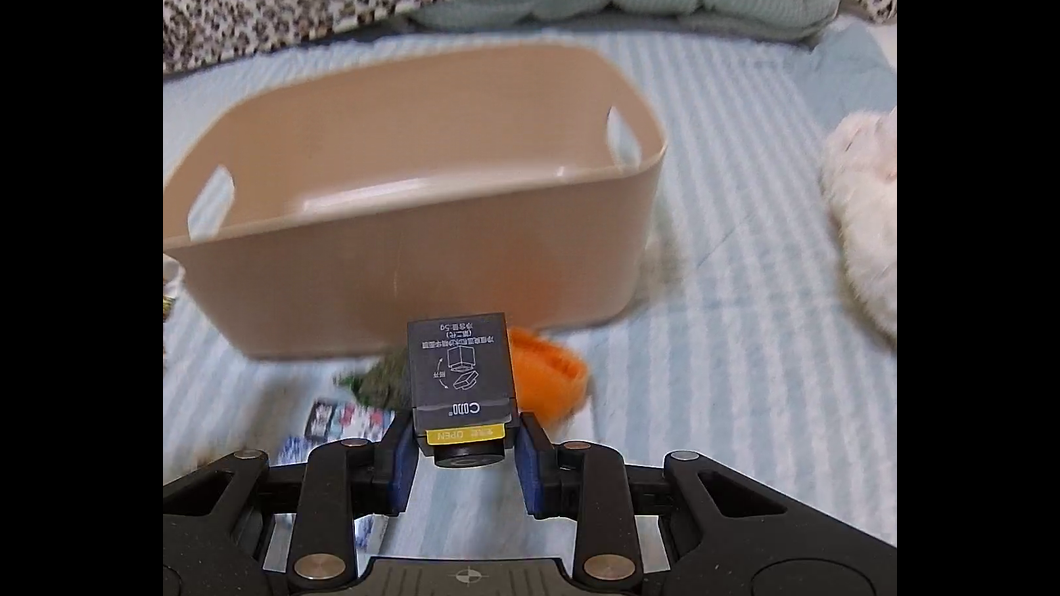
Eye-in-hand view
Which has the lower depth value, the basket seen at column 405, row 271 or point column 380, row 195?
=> The basket seen at column 405, row 271
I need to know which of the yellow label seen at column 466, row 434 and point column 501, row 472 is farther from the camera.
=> Point column 501, row 472
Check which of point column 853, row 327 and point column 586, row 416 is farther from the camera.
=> Point column 853, row 327
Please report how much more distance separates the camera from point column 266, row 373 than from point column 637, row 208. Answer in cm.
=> 4.6cm
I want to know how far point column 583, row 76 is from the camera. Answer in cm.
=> 33.7cm
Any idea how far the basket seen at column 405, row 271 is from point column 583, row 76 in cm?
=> 21.1cm
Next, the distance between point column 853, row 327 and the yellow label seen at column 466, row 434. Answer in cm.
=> 28.8cm
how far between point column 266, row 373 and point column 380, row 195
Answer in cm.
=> 18.3cm
